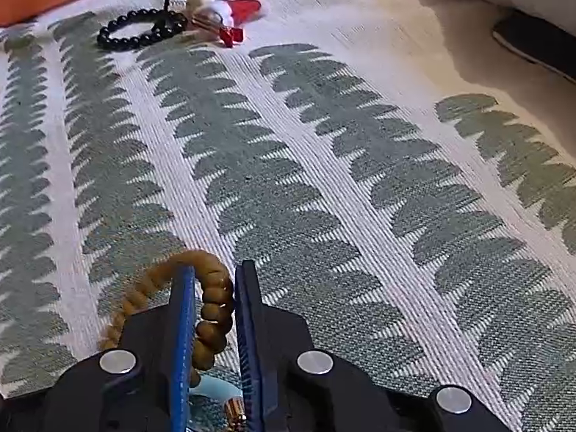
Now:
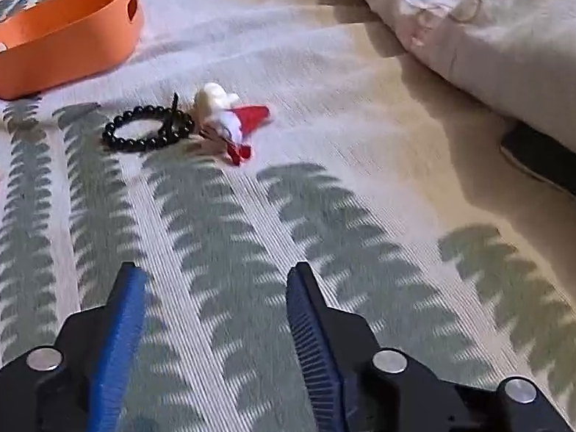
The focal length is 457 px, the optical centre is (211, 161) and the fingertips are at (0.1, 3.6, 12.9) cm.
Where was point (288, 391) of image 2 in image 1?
[288, 243]
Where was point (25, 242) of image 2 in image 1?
[20, 139]
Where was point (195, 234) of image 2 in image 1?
[189, 106]
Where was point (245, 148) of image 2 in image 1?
[237, 31]
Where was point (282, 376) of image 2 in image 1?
[281, 229]
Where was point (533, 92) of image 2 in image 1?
out of view
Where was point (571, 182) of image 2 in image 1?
[567, 66]
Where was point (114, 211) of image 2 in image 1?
[108, 97]
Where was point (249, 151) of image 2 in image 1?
[241, 34]
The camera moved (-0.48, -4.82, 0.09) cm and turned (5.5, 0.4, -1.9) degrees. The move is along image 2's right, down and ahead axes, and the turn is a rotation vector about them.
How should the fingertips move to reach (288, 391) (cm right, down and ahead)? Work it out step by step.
Same point in image 1: (288, 243)
Lens distortion: too large to triangulate
Depth by eye ~ 18.0 cm
Right of the camera ~ 3.4 cm
Down from the camera ~ 10.1 cm
From the fingertips = (right, down, depth) - fingertips = (3.4, 10.1, 18.0) - (0.1, 3.6, 12.9) = (3.3, 6.5, 5.1) cm
Between the fingers? no
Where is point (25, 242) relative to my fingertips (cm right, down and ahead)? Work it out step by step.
Same point in image 1: (20, 139)
Lens distortion: too large to triangulate
Depth by eye ~ 30.1 cm
Right of the camera ~ -13.2 cm
Down from the camera ~ 5.7 cm
From the fingertips = (right, down, depth) - fingertips = (-13.2, 5.7, 30.1) - (0.1, 3.6, 12.9) = (-13.3, 2.1, 17.2) cm
Between the fingers? no
